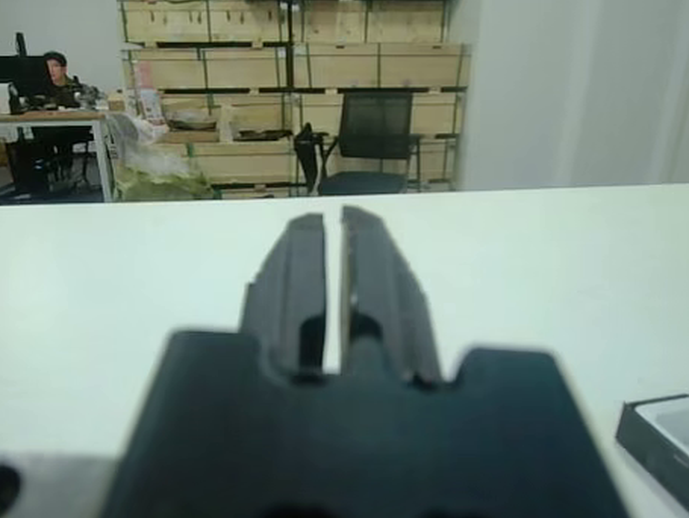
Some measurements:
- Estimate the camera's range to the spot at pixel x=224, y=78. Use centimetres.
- Approx. 239.2 cm.
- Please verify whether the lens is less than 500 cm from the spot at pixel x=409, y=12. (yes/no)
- Yes.
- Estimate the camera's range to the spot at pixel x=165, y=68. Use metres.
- Approx. 2.363 m.
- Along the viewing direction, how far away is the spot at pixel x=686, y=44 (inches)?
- Approx. 95.8 in.
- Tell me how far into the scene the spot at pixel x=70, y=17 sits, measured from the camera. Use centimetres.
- Approx. 323.7 cm.
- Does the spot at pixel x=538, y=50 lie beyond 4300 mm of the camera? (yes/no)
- No.
